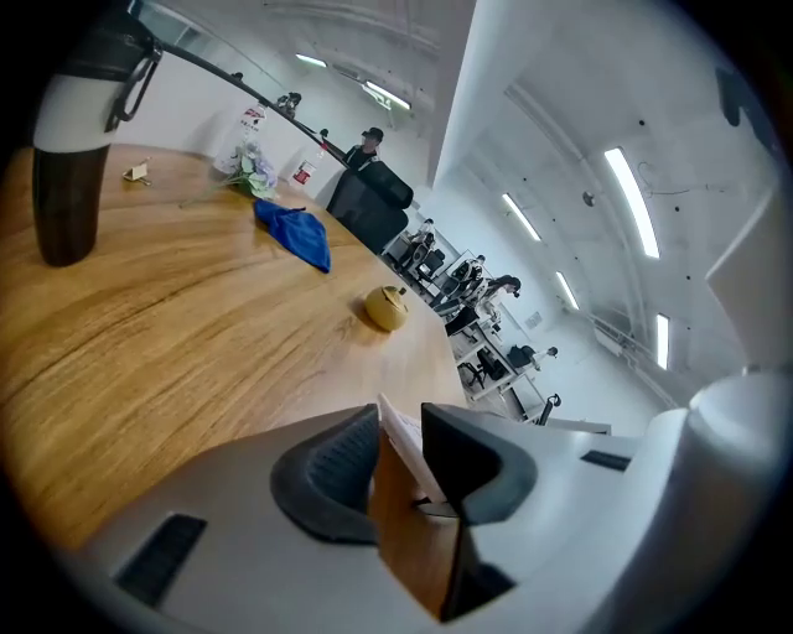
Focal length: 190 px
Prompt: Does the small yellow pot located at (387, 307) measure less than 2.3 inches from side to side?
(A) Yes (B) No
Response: (B)

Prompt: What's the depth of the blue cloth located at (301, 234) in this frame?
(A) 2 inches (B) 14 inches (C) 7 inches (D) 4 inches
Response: (B)

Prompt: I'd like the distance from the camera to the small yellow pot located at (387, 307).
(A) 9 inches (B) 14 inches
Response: (B)

